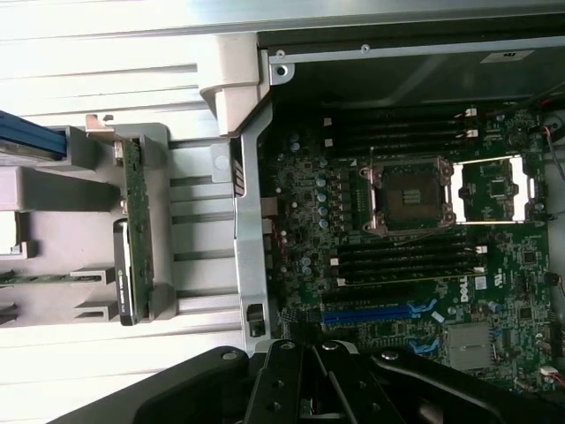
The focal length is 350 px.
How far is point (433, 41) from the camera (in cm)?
20.3
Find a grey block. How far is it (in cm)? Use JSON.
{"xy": [30, 190], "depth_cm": 23.0}
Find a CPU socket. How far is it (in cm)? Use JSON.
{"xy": [409, 190], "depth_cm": 35.1}
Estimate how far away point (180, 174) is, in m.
0.367
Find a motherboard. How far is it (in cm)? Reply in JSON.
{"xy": [404, 216], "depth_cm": 35.1}
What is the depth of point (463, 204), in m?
0.341
